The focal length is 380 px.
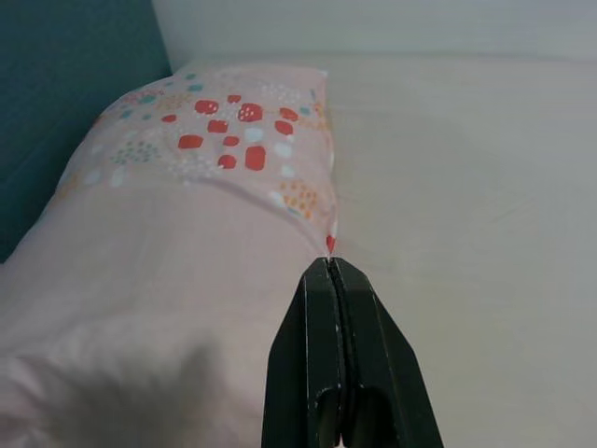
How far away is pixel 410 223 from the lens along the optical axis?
50.8 centimetres

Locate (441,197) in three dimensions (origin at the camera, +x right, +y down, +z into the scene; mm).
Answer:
(205, -35, 542)

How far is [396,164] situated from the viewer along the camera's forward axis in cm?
58.5

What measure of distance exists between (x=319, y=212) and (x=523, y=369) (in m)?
0.266

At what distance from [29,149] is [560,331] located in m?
0.674

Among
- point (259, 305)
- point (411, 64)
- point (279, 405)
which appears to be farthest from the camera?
point (411, 64)

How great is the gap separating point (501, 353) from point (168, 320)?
1.101ft

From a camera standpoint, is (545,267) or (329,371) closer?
(329,371)

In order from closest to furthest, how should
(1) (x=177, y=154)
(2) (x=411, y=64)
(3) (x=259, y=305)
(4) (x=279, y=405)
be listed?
(4) (x=279, y=405) < (3) (x=259, y=305) < (1) (x=177, y=154) < (2) (x=411, y=64)

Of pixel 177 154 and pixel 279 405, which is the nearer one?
pixel 279 405

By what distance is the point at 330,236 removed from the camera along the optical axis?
0.444 meters

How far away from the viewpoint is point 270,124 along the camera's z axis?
0.486 meters

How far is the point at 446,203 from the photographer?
534 millimetres

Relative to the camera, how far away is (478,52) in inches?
32.96

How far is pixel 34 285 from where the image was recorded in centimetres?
33.4

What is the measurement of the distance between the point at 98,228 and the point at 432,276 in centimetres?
37.2

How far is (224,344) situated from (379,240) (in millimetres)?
259

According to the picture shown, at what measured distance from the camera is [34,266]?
1.153 feet

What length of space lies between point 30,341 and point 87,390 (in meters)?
0.063

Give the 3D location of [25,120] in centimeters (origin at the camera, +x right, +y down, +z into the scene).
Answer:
(-34.9, -12.9, 48.3)

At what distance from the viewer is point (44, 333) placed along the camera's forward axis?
0.998 ft

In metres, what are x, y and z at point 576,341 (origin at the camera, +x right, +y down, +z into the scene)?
(0.296, 0.127, 0.402)

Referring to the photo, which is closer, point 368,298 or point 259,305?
point 368,298
